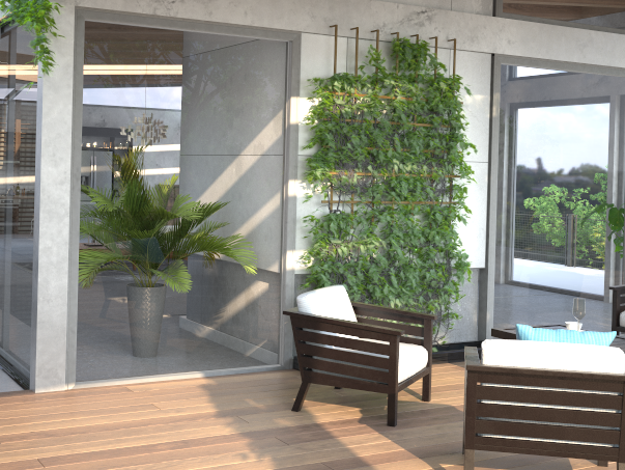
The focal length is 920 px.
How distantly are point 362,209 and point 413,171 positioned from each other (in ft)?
1.69

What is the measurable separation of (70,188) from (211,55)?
1468 mm

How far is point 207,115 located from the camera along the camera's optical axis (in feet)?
22.4

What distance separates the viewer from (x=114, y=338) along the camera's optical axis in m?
6.57

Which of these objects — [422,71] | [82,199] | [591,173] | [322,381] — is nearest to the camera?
[322,381]

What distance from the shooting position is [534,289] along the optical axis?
8676 millimetres

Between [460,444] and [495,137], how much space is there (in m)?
3.57

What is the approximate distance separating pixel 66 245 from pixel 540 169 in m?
4.52

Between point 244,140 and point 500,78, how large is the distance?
8.57 ft

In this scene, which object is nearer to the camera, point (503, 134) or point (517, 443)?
point (517, 443)

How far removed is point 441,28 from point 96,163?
10.6ft

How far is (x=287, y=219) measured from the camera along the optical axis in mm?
7199

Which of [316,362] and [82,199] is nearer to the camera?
[316,362]

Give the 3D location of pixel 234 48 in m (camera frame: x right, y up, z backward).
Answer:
(-0.59, 1.42, -6.89)

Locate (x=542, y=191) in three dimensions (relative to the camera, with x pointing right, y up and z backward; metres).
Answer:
(2.14, 0.41, -8.64)

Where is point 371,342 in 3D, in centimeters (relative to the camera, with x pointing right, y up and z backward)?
(37, -67, -580)

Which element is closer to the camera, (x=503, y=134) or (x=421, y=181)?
(x=421, y=181)

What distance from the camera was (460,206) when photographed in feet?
26.2

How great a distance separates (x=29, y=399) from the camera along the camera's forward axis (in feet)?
19.9

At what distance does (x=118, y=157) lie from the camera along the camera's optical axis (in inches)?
255

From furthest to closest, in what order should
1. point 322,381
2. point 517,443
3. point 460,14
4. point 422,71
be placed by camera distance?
point 460,14
point 422,71
point 322,381
point 517,443

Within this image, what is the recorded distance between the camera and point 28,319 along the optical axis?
267 inches

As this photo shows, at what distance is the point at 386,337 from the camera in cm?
576
